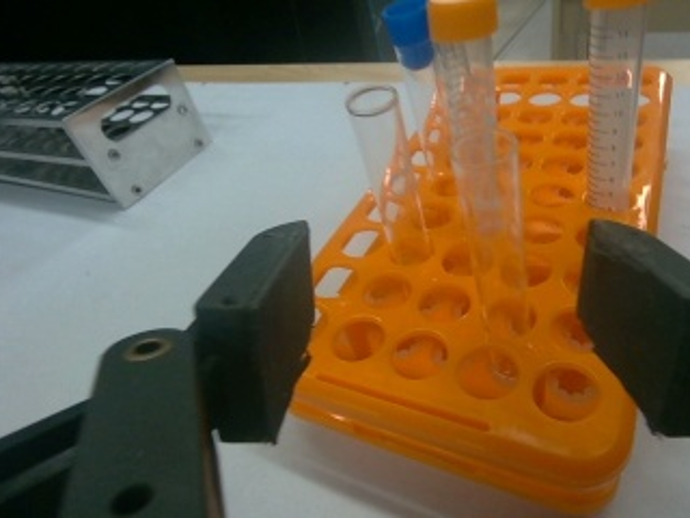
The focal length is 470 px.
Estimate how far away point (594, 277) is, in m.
0.095
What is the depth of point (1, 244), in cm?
34.6
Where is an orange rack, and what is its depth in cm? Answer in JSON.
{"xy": [520, 424], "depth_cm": 12.3}
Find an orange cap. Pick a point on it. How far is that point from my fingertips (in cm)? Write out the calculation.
Where the fingertips would meet: at (450, 286), depth: about 11.2 cm
Orange cap: at (453, 24), depth: about 13.6 cm
Ahead = object depth - fingertip depth = 13.6 - 11.2 = 2.4 cm
Right of the fingertips: about 0.3 cm
Down from the fingertips: about -7.5 cm
Total distance = sqrt(ahead^2 + right^2 + down^2) = sqrt(2.4^2 + 0.3^2 + (-7.5)^2) = 7.9 cm
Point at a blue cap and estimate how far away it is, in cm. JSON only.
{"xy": [408, 39], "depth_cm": 15.9}
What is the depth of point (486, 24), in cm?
13.8
